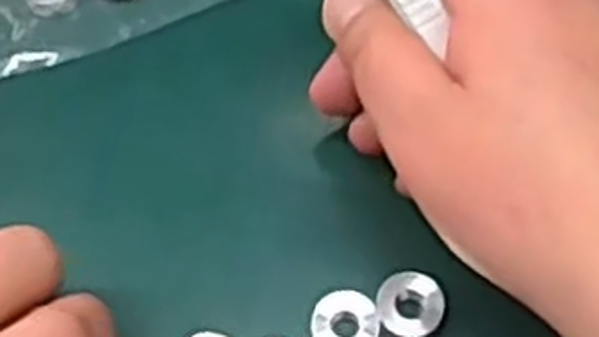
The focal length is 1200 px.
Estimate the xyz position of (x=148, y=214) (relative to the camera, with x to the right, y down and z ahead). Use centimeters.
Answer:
(-4.2, 1.3, 33.8)

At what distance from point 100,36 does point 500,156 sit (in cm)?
15.4

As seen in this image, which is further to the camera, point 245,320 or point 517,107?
point 245,320

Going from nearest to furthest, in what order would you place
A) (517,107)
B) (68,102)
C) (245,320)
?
(517,107)
(245,320)
(68,102)

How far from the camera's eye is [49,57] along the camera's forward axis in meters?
0.364

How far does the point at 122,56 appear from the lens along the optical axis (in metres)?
0.362

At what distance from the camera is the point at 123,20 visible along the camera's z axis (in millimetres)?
370

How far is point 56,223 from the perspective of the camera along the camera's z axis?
0.339 m

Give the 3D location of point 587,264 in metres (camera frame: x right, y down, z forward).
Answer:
(0.060, 0.020, 0.252)

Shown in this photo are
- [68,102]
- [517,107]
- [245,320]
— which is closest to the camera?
[517,107]

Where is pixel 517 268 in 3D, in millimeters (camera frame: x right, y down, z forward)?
(47, 22, 262)

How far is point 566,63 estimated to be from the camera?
0.261 metres

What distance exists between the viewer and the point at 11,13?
1.230 feet

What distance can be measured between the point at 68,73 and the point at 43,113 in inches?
0.56

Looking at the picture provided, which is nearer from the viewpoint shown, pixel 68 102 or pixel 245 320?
pixel 245 320

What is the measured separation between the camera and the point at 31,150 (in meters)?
0.353

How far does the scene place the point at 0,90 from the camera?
0.362m

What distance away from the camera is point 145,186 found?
342mm

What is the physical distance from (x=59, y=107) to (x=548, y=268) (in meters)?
0.165

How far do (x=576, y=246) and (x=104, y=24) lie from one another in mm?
178

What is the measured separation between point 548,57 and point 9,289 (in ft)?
0.438

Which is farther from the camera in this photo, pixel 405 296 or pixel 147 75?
pixel 147 75
